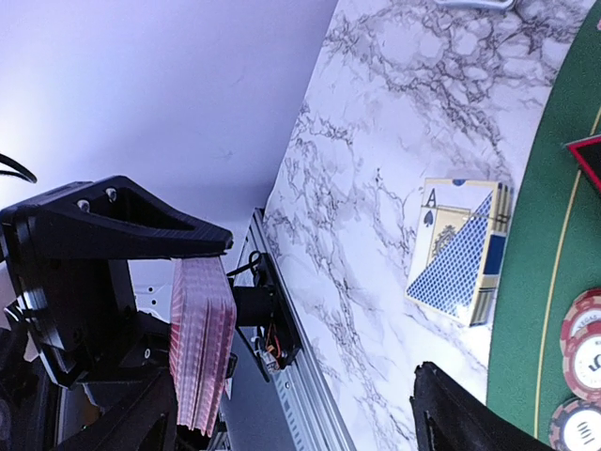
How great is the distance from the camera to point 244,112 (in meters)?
0.528

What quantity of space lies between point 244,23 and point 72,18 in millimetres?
276

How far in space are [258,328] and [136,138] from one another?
38.5 cm

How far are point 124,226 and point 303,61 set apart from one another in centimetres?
47.8

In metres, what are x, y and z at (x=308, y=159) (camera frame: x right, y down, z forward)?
(0.022, -0.091, 0.453)

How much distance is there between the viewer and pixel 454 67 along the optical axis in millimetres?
221

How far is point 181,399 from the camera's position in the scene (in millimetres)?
98

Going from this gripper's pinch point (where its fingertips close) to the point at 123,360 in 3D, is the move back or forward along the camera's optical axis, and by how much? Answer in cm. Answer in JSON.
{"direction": "forward", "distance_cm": 4.7}

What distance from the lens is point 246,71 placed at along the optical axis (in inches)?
19.12

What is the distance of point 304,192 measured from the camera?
453 millimetres

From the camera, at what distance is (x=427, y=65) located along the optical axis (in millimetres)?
250

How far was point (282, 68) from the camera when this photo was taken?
49.6 centimetres

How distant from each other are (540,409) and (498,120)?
186 mm

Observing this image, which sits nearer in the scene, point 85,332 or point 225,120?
point 85,332

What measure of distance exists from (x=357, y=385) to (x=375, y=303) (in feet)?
0.289

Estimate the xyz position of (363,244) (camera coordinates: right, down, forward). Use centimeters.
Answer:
(7.0, 2.1, 31.5)

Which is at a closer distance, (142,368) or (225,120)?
(142,368)

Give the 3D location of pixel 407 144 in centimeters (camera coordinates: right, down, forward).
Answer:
(10.2, -7.0, 27.0)

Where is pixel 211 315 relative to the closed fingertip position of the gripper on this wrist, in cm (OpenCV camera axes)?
(-2.5, -2.5, -0.5)

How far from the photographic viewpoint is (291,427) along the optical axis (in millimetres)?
394

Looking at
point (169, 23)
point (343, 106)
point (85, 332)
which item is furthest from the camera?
point (169, 23)

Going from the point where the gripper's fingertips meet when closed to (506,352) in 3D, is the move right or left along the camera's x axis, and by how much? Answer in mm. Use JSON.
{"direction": "right", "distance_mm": 130}

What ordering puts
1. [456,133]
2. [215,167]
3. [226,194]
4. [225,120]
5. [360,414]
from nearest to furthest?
[456,133] → [360,414] → [225,120] → [215,167] → [226,194]

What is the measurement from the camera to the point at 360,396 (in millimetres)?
282

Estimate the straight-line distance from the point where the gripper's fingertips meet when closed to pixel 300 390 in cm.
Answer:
34.6

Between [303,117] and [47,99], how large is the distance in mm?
436

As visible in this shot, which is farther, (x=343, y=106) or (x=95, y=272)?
(x=343, y=106)
